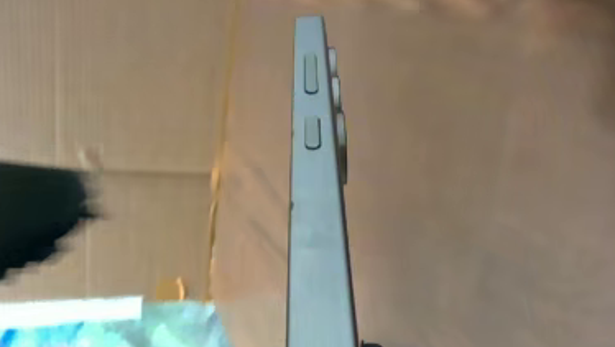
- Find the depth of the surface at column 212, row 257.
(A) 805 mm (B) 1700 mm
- A
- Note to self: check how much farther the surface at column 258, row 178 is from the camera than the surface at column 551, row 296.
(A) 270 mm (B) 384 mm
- B
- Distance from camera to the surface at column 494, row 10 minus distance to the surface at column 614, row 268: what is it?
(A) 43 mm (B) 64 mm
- B
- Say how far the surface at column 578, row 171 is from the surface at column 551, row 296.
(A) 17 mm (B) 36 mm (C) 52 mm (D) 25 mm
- C
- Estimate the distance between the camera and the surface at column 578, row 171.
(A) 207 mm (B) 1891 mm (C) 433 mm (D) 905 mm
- A
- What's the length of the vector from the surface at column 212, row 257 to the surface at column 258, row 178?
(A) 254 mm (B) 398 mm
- A
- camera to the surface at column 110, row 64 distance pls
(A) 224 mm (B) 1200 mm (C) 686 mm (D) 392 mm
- C
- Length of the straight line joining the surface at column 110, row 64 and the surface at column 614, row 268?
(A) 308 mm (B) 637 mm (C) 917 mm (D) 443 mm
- B
